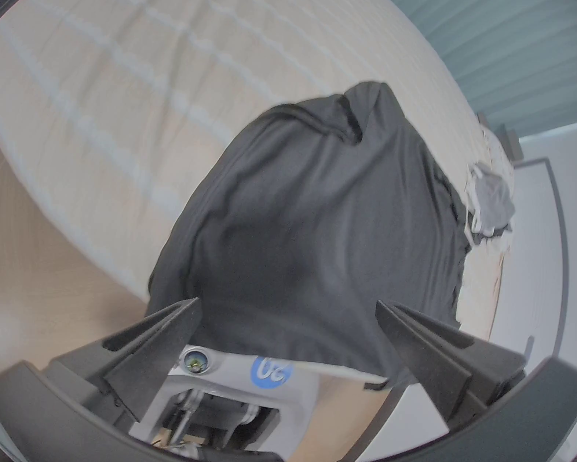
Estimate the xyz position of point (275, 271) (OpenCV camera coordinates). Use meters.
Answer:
(-0.012, 0.037, 0.172)

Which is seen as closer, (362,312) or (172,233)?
(172,233)

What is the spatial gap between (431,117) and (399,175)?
0.302 meters

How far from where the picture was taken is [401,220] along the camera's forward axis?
262mm

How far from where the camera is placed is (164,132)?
132 mm

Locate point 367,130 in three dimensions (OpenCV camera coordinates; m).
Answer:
(0.111, -0.137, 0.230)

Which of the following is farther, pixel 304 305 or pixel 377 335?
pixel 377 335

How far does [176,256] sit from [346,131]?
228 mm

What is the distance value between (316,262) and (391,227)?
0.444ft

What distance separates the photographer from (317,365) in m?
0.211

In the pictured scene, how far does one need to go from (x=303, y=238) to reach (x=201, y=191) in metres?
0.102

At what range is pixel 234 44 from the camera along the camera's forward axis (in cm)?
15.5

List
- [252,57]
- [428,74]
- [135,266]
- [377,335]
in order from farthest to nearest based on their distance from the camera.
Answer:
[428,74], [377,335], [252,57], [135,266]

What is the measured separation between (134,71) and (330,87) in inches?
9.31

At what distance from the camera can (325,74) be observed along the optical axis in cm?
21.1

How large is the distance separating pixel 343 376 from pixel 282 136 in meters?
0.326

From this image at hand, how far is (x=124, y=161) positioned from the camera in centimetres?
11.9

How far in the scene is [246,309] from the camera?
162 mm

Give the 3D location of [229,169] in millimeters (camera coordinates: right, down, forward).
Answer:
(-50, -52, 152)

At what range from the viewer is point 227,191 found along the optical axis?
0.501ft

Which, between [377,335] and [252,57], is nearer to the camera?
[252,57]

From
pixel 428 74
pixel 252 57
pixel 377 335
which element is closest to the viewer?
pixel 252 57

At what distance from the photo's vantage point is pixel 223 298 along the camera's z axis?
0.154 m
